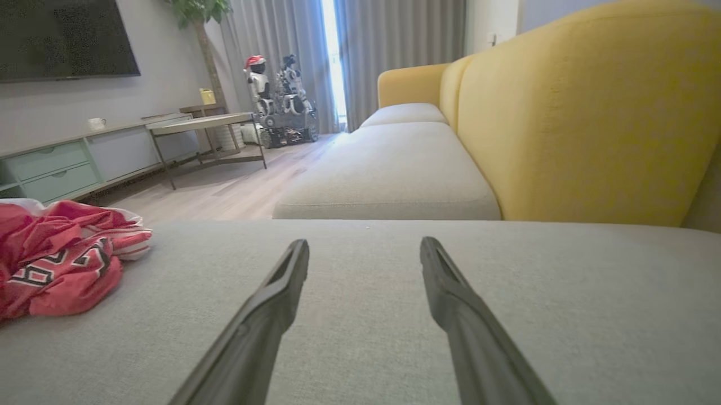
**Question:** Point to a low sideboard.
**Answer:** (57, 163)

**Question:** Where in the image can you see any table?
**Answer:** (208, 120)

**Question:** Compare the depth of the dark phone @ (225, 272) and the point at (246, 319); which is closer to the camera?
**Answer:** No dark phone in this image.

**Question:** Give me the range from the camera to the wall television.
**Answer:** Around 5.9 feet.

